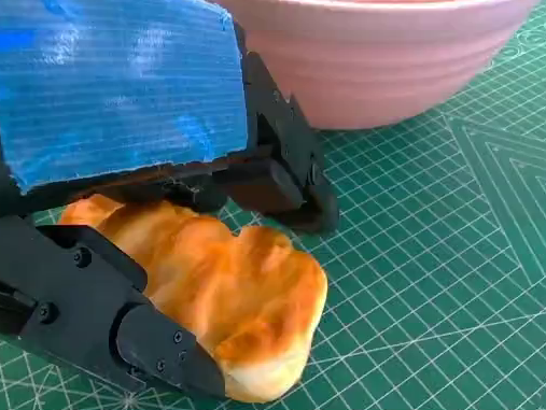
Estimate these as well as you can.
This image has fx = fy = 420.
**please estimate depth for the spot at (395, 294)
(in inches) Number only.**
7.3

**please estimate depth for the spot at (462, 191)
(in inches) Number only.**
9.0

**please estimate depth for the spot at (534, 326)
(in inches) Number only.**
7.0

